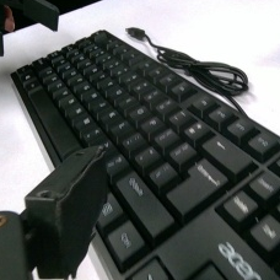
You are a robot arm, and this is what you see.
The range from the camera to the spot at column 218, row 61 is 270 millimetres.
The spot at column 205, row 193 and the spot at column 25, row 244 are 105 millimetres apart.
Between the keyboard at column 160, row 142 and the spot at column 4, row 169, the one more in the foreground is the keyboard at column 160, row 142.
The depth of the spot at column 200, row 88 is 211 millimetres.
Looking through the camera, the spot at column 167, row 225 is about 139 millimetres away.
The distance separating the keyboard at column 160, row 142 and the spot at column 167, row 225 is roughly 60 millimetres.
